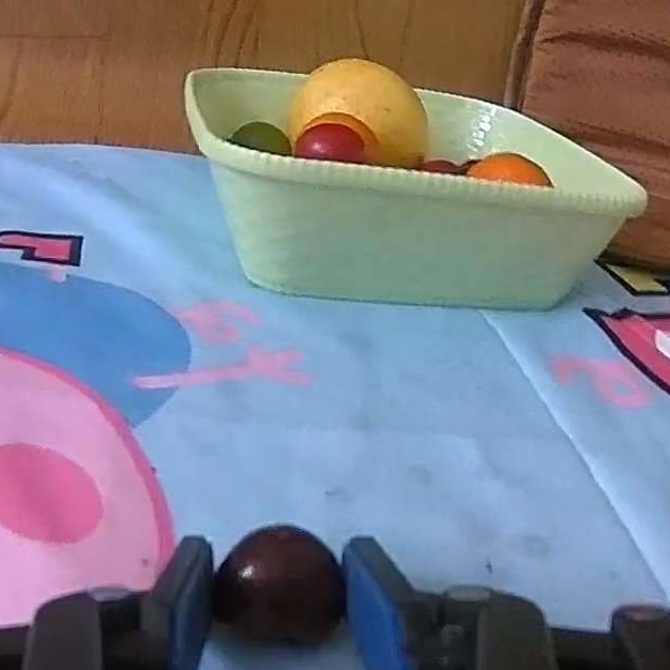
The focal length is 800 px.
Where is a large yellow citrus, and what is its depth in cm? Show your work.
Pixel: (362, 89)
Opposite edges: (299, 88), (427, 128)
Size in pixels = √((427 − 299)² + (128 − 88)²) = 134 px
Physical size ≈ 6.0 cm
Depth = focal length × physical size ÷ size in pixels = 800 × 6.0 ÷ 134 = 35.8 cm
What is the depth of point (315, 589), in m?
0.14
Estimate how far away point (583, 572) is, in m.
0.18
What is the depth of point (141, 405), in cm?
21.8
